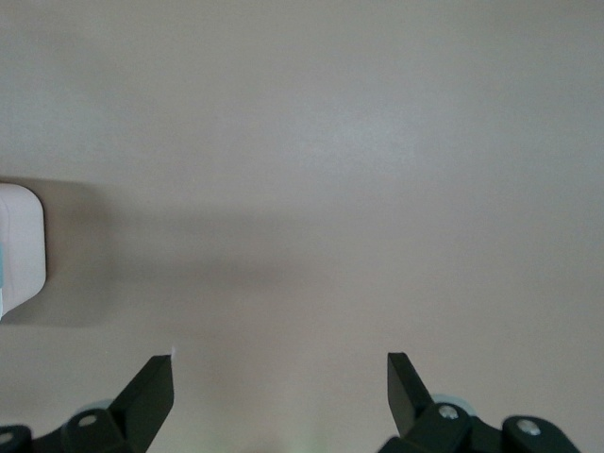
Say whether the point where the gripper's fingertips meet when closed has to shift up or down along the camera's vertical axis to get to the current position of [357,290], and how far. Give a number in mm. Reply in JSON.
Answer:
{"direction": "down", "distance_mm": 48}

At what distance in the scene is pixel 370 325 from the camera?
64.6 cm

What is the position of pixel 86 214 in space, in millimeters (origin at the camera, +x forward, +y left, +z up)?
(613, 368, 22)

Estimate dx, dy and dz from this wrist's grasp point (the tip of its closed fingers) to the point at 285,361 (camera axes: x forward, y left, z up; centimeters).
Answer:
(49.2, 2.3, -18.1)

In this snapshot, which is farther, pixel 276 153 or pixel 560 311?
pixel 560 311

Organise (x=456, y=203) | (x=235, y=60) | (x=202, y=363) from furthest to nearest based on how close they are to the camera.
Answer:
(x=202, y=363), (x=456, y=203), (x=235, y=60)

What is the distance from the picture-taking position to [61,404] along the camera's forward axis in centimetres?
66.6

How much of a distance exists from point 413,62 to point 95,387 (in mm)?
790

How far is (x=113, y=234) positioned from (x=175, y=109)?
0.774ft

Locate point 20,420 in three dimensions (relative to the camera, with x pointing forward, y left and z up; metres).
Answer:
(0.671, 0.525, -0.356)

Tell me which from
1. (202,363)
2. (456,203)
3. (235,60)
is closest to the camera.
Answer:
(235,60)

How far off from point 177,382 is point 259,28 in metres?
0.622

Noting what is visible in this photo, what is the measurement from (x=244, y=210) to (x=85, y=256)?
0.943 feet

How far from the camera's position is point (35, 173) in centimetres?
60.1

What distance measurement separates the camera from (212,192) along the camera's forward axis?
0.609 meters

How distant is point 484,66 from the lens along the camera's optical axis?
579mm

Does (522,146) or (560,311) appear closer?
(522,146)

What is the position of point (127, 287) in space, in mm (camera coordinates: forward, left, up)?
(632, 307, -103)

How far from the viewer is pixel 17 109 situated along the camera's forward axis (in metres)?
0.586

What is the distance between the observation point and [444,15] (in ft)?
1.860

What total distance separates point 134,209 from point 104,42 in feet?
0.871

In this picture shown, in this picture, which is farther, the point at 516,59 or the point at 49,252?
the point at 49,252

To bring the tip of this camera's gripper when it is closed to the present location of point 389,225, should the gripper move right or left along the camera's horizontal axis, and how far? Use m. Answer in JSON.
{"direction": "right", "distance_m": 0.154}

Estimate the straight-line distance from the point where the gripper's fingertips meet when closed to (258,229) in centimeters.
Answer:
46.3

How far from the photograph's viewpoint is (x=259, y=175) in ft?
1.983

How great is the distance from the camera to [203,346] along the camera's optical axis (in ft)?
2.132

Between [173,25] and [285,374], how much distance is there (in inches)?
24.21
